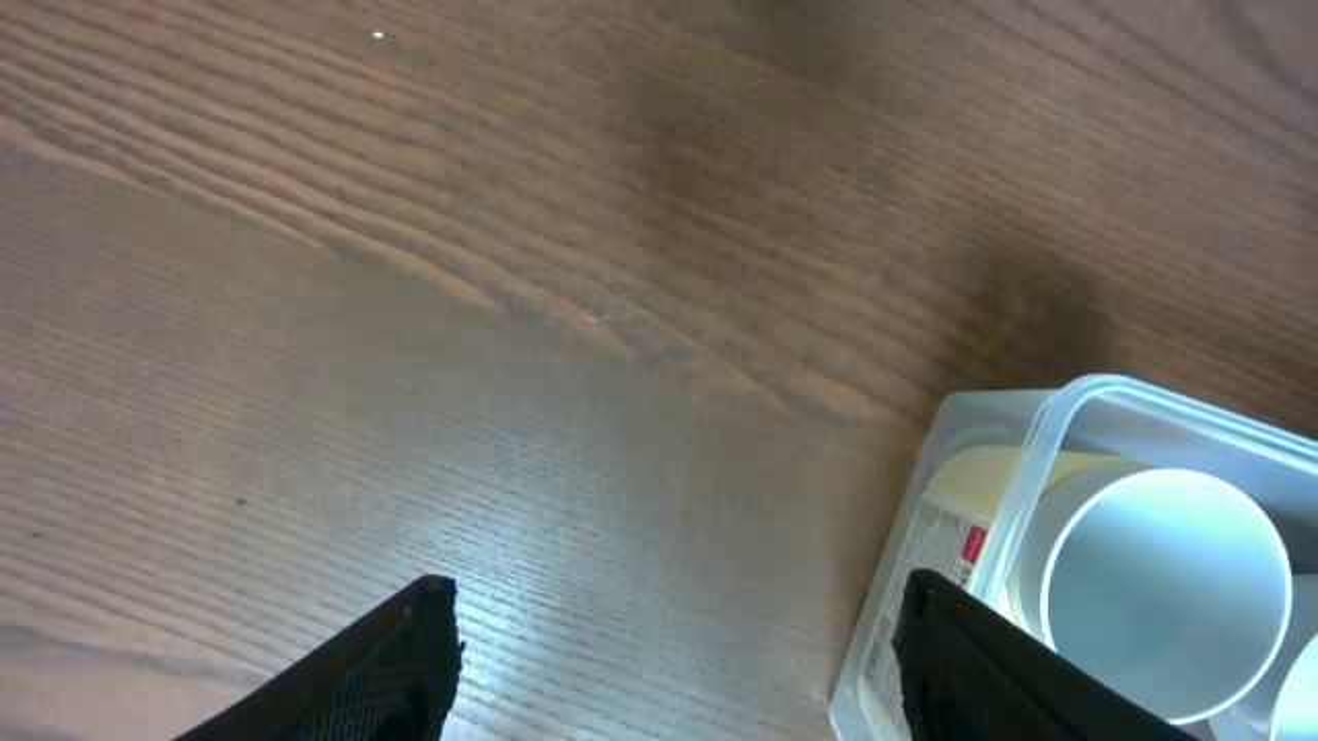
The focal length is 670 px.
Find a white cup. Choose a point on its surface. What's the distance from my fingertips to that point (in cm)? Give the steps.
Where the fingertips would meet: at (657, 608), depth ≈ 9.5 cm
White cup: at (1150, 573), depth ≈ 23.5 cm
Ahead = object depth - fingertip depth = 23.5 - 9.5 = 14.0 cm
Right of the fingertips ≈ 17.3 cm
Down from the fingertips ≈ 3.8 cm
Distance = sqrt(ahead^2 + right^2 + down^2) = sqrt(14.0^2 + 17.3^2 + 3.8^2) = 22.6 cm
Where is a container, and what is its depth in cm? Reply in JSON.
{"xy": [1014, 439], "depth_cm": 22.4}
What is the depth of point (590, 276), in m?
0.291
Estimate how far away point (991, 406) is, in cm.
26.1
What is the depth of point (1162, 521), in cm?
22.4
